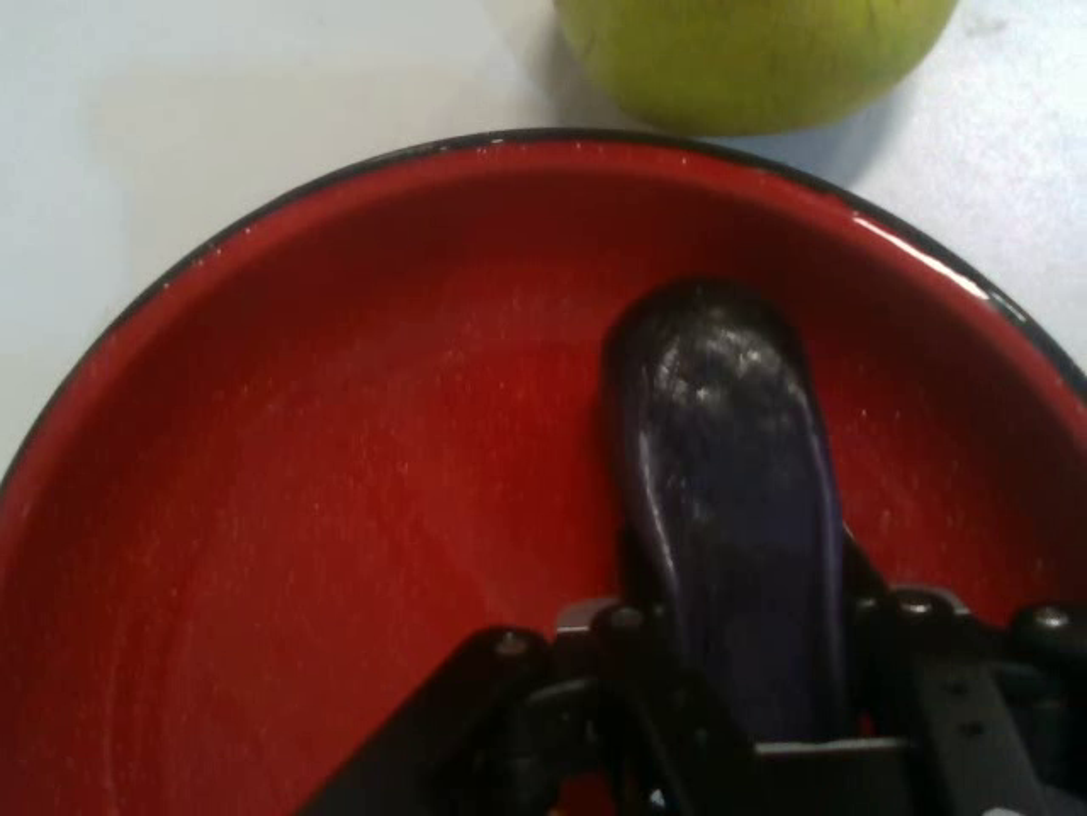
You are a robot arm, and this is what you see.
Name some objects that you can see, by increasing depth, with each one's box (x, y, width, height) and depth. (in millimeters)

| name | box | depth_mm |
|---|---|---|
| green apple | [555, 0, 400, 134] | 186 |
| red bowl | [0, 133, 1087, 681] | 232 |

